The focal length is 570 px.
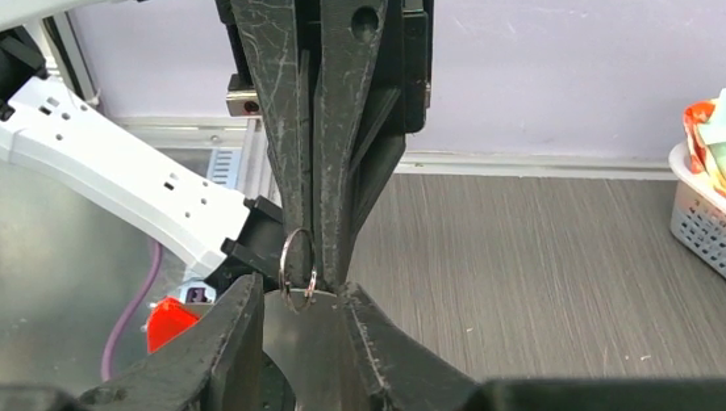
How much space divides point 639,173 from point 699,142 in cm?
15.8

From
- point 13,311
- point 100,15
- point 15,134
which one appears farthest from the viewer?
point 100,15

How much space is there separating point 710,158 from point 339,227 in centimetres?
55.2

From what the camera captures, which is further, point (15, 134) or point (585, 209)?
point (585, 209)

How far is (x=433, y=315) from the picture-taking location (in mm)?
583

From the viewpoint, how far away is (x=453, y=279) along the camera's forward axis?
0.615m

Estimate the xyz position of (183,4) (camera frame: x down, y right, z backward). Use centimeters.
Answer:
(-22.9, -20.5, -63.8)

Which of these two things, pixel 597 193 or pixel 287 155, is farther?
pixel 597 193

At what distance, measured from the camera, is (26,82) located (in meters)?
0.403

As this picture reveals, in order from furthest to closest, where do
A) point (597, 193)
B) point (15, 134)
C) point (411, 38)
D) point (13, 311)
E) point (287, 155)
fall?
point (597, 193) → point (13, 311) → point (15, 134) → point (411, 38) → point (287, 155)

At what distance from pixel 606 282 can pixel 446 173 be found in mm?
220

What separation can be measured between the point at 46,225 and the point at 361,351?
2.126ft

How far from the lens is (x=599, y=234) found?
669 mm

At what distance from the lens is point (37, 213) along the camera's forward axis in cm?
64.1

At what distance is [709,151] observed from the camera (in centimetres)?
59.0

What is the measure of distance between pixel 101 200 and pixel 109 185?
2.2 cm

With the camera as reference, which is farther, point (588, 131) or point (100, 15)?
point (588, 131)

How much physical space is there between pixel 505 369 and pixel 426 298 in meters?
0.103

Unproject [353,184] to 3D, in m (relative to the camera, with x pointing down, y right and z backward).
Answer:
(-0.006, -0.004, -0.179)

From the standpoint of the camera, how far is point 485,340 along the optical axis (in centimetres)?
56.8

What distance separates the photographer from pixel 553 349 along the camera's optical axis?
0.566 meters

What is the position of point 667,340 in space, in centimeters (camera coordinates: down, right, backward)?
(13.3, 29.6, -58.0)

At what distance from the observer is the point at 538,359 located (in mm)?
559
